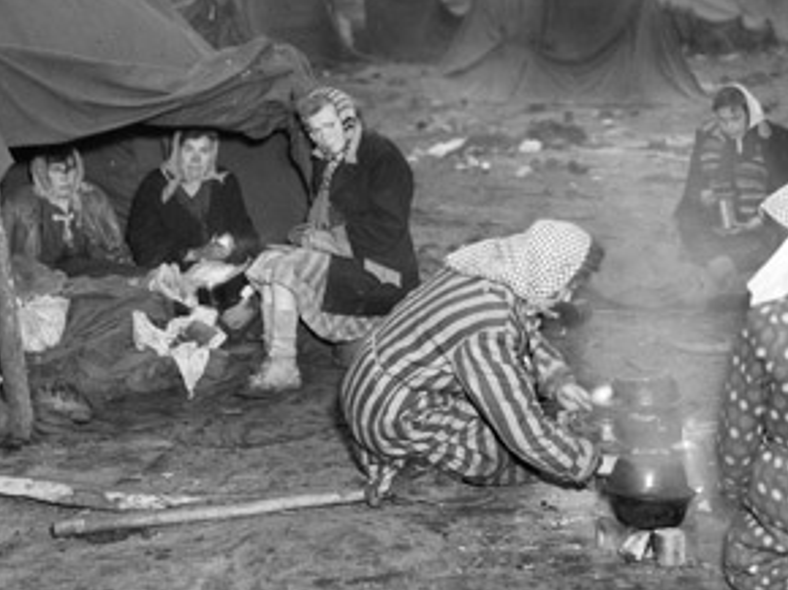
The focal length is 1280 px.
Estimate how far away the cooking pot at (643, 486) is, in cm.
412.5
